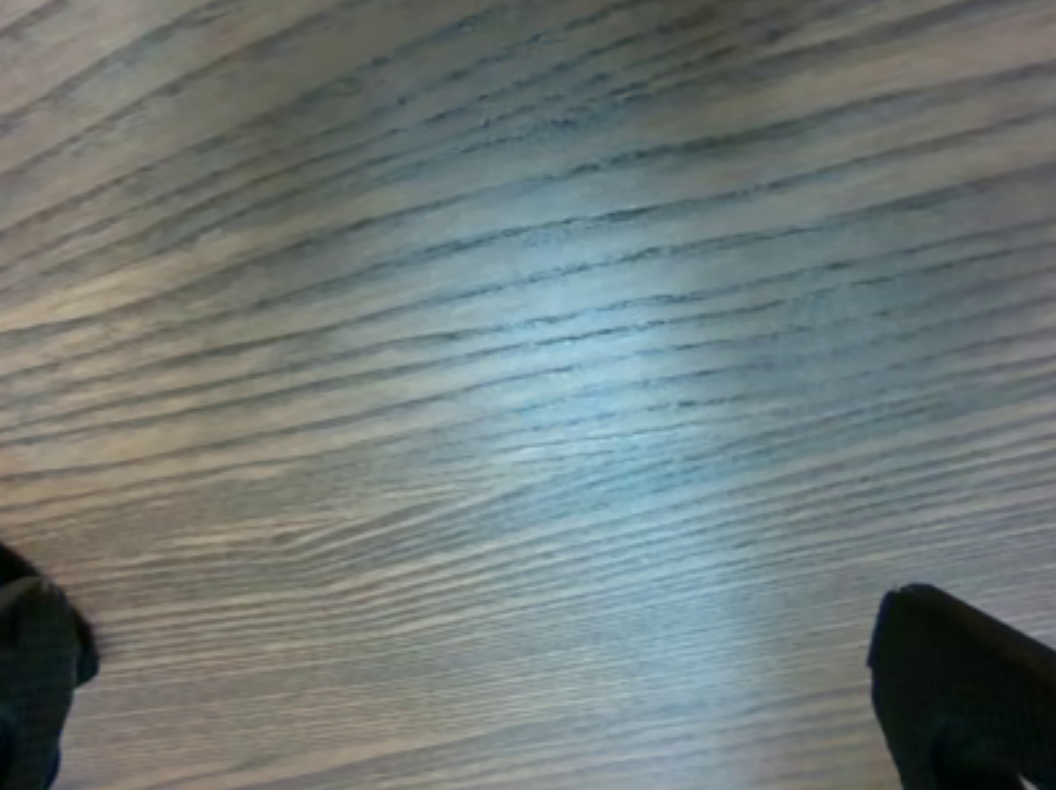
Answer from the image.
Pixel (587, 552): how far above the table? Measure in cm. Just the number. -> 0.0
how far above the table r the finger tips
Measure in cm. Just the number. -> 6.6
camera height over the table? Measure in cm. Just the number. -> 12.1
